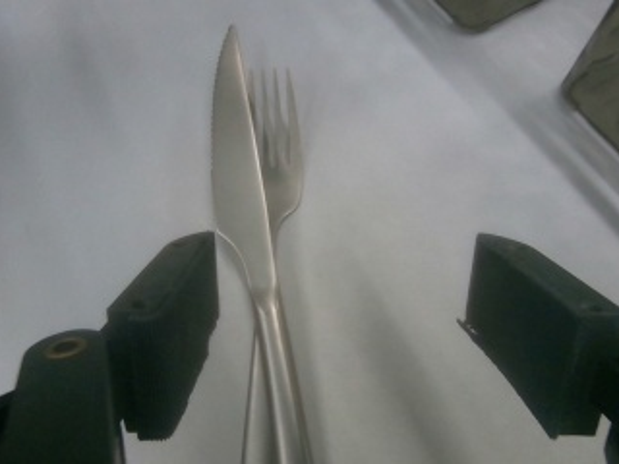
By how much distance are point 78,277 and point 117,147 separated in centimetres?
6.5

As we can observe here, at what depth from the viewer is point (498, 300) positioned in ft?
0.28

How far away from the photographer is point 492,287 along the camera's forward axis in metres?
0.09

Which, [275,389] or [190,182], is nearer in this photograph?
[275,389]

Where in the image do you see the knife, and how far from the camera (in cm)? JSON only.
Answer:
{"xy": [236, 182], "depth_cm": 16.7}

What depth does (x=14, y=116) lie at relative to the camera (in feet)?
0.71

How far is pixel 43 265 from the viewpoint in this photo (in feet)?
0.60

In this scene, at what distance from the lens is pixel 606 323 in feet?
0.21

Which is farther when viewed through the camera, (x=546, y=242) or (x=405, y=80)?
(x=405, y=80)

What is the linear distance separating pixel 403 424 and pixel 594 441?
57 mm

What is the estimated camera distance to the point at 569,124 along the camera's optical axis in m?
0.18

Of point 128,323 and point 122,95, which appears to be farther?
point 122,95

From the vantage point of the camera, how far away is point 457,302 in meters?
0.16

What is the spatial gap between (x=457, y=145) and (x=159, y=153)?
0.14 m

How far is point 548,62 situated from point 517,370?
16.6 centimetres

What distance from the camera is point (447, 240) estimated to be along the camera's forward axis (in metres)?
0.17

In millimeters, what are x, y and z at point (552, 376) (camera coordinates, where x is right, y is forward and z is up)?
(41, 71, -25)

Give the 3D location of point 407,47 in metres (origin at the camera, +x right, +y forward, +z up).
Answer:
(0.047, 0.204, 0.090)
